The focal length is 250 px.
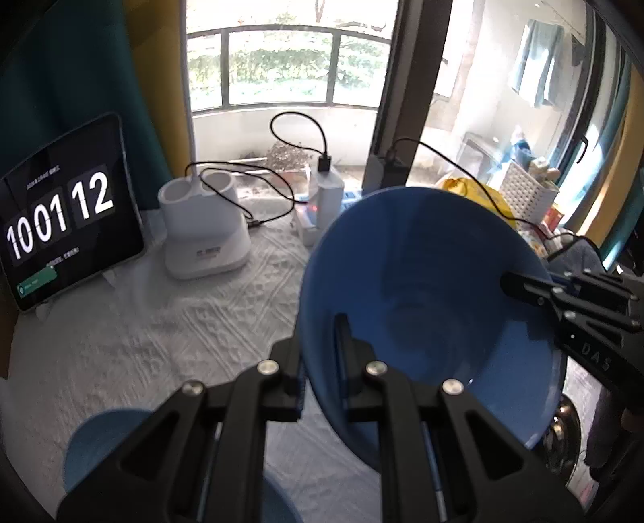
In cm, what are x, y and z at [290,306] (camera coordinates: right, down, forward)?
(-2.8, 4.6, 23.6)

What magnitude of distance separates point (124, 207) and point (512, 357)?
38.1cm

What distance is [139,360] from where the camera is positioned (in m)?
0.17

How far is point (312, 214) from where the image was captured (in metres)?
0.28

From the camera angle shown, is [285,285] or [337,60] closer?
[285,285]

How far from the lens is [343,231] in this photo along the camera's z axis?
13.2 cm

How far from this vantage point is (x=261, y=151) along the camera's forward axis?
1.68m

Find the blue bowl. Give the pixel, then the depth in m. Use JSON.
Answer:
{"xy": [423, 289], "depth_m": 0.176}

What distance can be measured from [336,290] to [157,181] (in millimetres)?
271

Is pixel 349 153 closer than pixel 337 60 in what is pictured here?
No

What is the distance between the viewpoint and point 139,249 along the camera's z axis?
0.23 m

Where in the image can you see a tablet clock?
[60, 217]

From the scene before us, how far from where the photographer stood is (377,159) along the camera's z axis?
269mm

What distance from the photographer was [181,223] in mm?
235

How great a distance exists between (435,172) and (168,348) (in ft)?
7.78

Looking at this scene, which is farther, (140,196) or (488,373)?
(140,196)

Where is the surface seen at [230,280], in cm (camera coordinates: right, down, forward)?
(-9.3, 2.2, 24.6)

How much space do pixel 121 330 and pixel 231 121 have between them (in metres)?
1.68

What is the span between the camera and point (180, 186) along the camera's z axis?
238 millimetres
